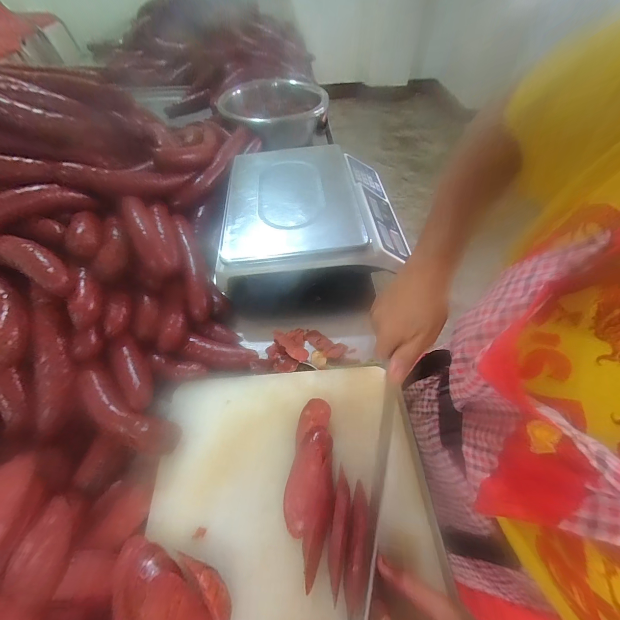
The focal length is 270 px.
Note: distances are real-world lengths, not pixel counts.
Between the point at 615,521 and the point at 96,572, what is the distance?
0.393m

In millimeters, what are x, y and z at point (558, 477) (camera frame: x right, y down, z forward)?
(142, 96, 157)

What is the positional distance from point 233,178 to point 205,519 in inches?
20.83

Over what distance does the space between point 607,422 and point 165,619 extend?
35.9 cm

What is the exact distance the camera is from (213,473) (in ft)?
1.034

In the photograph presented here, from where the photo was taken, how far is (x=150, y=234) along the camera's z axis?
39.2cm

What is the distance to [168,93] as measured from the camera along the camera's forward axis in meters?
1.065

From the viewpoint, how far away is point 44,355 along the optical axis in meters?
0.319

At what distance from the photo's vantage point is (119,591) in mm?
248

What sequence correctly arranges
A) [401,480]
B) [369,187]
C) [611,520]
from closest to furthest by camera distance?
1. [611,520]
2. [401,480]
3. [369,187]

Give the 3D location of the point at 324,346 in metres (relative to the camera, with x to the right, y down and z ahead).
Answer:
(0.023, 0.056, 0.424)

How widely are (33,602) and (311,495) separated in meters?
0.241

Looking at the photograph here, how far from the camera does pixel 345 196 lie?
46.4cm

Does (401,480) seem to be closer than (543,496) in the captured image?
No

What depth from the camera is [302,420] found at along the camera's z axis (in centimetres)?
33.0

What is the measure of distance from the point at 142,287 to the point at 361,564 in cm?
41.4

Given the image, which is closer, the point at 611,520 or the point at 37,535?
the point at 611,520

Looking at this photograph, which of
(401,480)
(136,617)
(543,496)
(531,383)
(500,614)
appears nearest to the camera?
(543,496)

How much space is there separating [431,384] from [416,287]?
131 mm

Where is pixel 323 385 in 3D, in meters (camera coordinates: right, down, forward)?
(0.019, 0.102, 0.371)

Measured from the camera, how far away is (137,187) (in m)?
0.450

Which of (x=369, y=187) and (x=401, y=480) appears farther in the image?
(x=369, y=187)

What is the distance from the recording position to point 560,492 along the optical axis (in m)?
0.154
